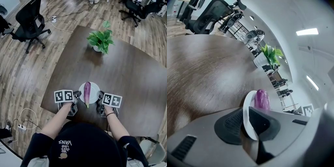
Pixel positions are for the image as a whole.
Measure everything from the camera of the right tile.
**Checking: how far is the surface at (278,45) from my camera right now, in cm? Reply in plain English.**
That's 306.5 centimeters.

**camera to the surface at (207,71) longer than camera to the surface at (220,47)? (Y/N)**
N

**From the eggplant at (262,99), how far is the surface at (224,94), in cm? Reply in plain English.**
I get 10.4 centimeters.

